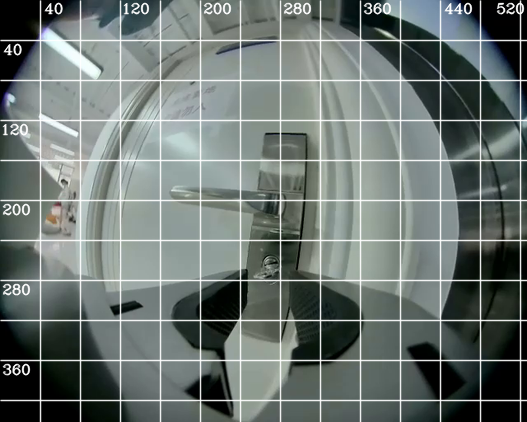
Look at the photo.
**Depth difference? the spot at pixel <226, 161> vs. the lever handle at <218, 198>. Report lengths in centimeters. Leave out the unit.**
8.3

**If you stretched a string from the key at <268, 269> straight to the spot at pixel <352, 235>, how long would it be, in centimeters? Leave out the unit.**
10.9

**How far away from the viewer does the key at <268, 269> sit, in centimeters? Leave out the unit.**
15.1

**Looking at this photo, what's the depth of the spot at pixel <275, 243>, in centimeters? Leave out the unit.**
15.3

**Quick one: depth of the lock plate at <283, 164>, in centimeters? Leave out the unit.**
17.2

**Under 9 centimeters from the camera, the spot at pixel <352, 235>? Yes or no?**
No

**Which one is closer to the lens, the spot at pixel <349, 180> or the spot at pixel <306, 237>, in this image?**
spot at pixel <349, 180>

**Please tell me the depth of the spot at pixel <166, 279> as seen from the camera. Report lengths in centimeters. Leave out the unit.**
18.9

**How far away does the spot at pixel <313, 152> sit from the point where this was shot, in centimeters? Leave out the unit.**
17.0

